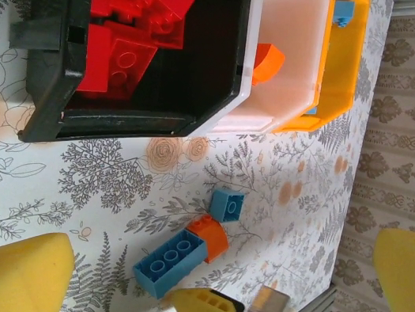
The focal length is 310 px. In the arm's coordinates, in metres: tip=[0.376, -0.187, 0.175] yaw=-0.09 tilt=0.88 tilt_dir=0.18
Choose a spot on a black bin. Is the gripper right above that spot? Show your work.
Black bin: at (52, 92)
Going straight down, the gripper lands at: (32, 150)
Offset right in the picture ≈ -0.009 m, after correcting for the viewing angle (in raw pixels, the point is right of the landing spot)
Offset up in the picture ≈ 0.042 m
Picture right, in the arm's axes = (cos(yaw), sin(yaw)) = (cos(-0.09), sin(-0.09)) = (0.996, -0.090)
Picture up, in the arm's axes = (-sin(yaw), cos(yaw)) = (0.090, 0.996)
Move = offset right × picture right + offset up × picture up = -0.009 × (0.996, -0.090) + 0.042 × (0.090, 0.996) = (-0.005, 0.043) m
New position = tip + move = (0.376, -0.187) + (-0.005, 0.043) = (0.371, -0.144) m
Distance to move = √((-0.005)² + 0.043²) = 0.043 m
Lined up (within 0.02 m)? 0.043 ≥ 0.02, so no
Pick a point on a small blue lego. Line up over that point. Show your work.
Small blue lego: at (228, 205)
Going straight down, the gripper lands at: (32, 150)
Offset right in the picture ≈ 0.172 m
Offset up in the picture ≈ -0.100 m
Picture right, in the arm's axes = (cos(yaw), sin(yaw)) = (cos(-0.09), sin(-0.09)) = (0.996, -0.090)
Picture up, in the arm's axes = (-sin(yaw), cos(yaw)) = (0.090, 0.996)
Move = offset right × picture right + offset up × picture up = 0.172 × (0.996, -0.090) + (-0.100) × (0.090, 0.996) = (0.162, -0.115) m
New position = tip + move = (0.376, -0.187) + (0.162, -0.115) = (0.538, -0.302) m
Distance to move = √(0.162² + (-0.115)²) = 0.199 m
Lined up before moving (within 0.02 m)? 0.199 ≥ 0.02, so no
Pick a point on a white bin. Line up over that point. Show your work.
White bin: at (293, 36)
Going straight down, the gripper lands at: (32, 150)
Offset right in the picture ≈ 0.233 m
Offset up in the picture ≈ 0.073 m
Picture right, in the arm's axes = (cos(yaw), sin(yaw)) = (cos(-0.09), sin(-0.09)) = (0.996, -0.090)
Picture up, in the arm's axes = (-sin(yaw), cos(yaw)) = (0.090, 0.996)
Move = offset right × picture right + offset up × picture up = 0.233 × (0.996, -0.090) + 0.073 × (0.090, 0.996) = (0.239, 0.052) m
New position = tip + move = (0.376, -0.187) + (0.239, 0.052) = (0.615, -0.135) m
Distance to move = √(0.239² + 0.052²) = 0.245 m
Lined up before moving (within 0.02 m)? 0.245 ≥ 0.02, so no
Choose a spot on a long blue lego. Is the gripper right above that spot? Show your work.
Long blue lego: at (169, 262)
Going straight down, the gripper lands at: (32, 150)
Offset right in the picture ≈ 0.090 m
Offset up in the picture ≈ -0.124 m
Picture right, in the arm's axes = (cos(yaw), sin(yaw)) = (cos(-0.09), sin(-0.09)) = (0.996, -0.090)
Picture up, in the arm's axes = (-sin(yaw), cos(yaw)) = (0.090, 0.996)
Move = offset right × picture right + offset up × picture up = 0.090 × (0.996, -0.090) + (-0.124) × (0.090, 0.996) = (0.078, -0.132) m
New position = tip + move = (0.376, -0.187) + (0.078, -0.132) = (0.454, -0.319) m
Distance to move = √(0.078² + (-0.132)²) = 0.153 m
Lined up (within 0.02 m)? 0.153 ≥ 0.02, so no
